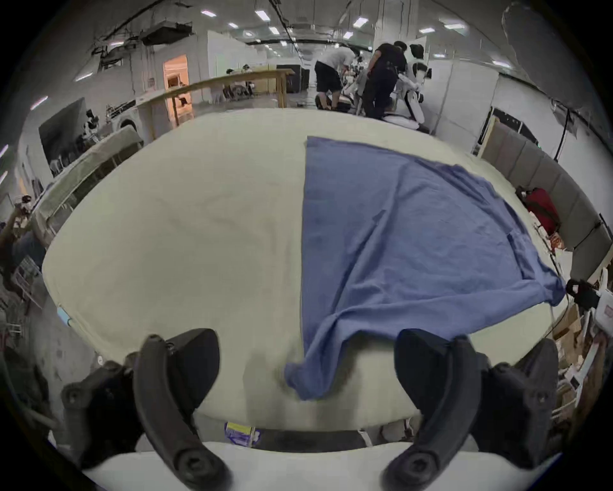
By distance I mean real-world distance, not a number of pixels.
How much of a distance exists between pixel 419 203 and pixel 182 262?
1.118ft

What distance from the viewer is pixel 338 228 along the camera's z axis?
20.8 centimetres

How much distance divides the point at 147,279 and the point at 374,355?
0.776 feet

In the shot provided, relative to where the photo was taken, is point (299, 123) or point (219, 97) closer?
point (299, 123)

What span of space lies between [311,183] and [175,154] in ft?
1.411

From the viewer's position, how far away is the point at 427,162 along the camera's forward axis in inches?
15.33

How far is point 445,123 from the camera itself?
2.014m

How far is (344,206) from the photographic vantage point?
0.773 ft

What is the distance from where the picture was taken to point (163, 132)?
159.3cm

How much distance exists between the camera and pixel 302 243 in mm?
191

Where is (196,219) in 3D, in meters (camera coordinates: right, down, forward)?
(-0.145, -0.035, 0.209)

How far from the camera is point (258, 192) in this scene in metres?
0.249

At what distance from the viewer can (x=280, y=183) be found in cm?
26.6

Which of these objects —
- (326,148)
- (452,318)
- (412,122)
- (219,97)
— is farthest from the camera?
(219,97)

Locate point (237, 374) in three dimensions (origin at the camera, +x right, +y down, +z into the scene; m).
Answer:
(-0.052, 0.095, 0.106)

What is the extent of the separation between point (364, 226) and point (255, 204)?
0.142m

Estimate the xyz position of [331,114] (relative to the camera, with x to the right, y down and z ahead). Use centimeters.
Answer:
(12.5, -65.9, 75.0)

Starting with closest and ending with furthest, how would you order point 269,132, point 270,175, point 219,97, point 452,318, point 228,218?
point 452,318, point 228,218, point 270,175, point 269,132, point 219,97

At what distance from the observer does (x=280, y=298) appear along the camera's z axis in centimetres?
15.0

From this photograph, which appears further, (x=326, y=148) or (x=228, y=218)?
(x=326, y=148)

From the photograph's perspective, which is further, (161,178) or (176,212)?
(161,178)

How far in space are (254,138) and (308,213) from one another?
354 mm

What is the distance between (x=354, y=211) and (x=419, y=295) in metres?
0.131
